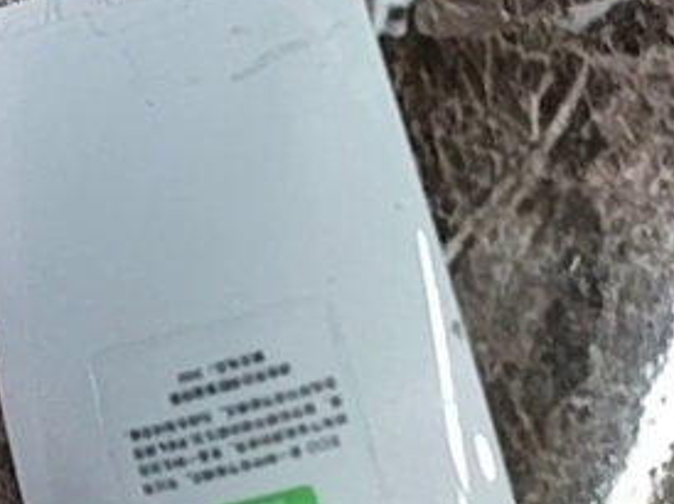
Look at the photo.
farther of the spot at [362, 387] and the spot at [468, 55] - the spot at [468, 55]
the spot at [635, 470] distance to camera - 4.0 in
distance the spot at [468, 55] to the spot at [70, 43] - 2.1 in
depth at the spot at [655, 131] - 4.3 in
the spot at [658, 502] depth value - 4.0 in
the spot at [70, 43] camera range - 3.9 in
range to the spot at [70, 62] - 3.9 in
